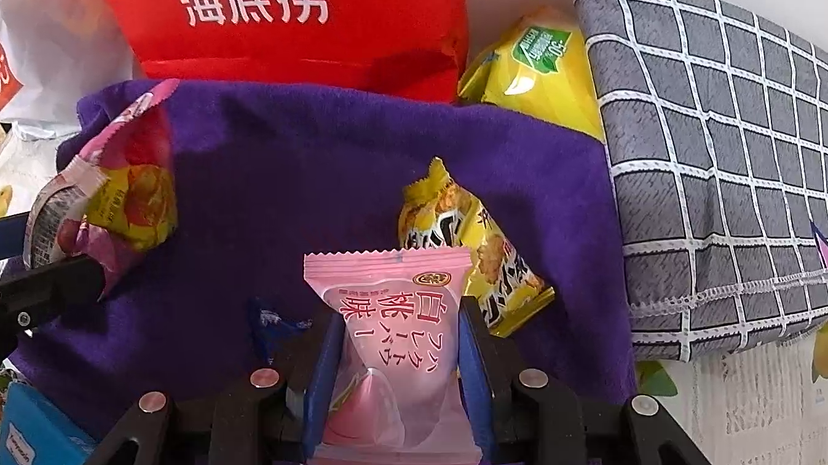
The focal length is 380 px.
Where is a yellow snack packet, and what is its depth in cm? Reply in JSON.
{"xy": [441, 215], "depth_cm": 12.8}
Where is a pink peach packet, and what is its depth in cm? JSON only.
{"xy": [396, 420], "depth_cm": 9.0}
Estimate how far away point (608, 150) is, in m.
0.17
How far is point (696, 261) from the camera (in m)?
0.14
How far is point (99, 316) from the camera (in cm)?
16.0
